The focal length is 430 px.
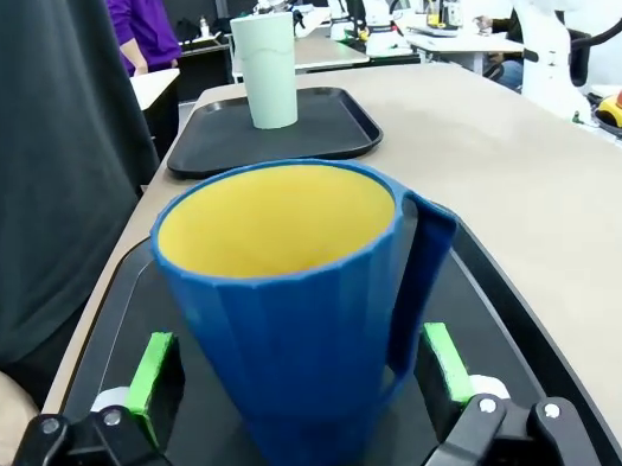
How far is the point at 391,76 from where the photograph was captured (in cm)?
85.4

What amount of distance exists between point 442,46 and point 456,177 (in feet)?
5.60

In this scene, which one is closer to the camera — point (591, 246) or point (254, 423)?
point (254, 423)

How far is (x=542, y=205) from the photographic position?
1.137 ft

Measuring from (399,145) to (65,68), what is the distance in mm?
375

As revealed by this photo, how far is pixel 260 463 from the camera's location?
175mm

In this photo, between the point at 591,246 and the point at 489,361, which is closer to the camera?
the point at 489,361

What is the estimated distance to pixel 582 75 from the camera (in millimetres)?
2275

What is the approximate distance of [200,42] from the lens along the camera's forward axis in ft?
12.28

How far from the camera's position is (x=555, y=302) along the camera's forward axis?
0.798 feet

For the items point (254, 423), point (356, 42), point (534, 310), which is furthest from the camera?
point (356, 42)

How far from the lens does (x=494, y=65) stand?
2134mm

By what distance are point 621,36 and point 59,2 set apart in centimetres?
320.4

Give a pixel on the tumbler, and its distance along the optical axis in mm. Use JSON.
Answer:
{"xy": [267, 70], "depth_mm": 545}

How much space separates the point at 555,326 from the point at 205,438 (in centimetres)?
20.6

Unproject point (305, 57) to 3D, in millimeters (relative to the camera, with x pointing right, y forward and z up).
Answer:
(-24, 1844, 797)

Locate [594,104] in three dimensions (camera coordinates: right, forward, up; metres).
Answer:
(0.819, 1.009, 0.360)

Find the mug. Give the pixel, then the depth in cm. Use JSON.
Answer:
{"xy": [289, 308], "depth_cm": 10.4}

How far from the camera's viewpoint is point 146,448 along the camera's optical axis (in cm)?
8.0
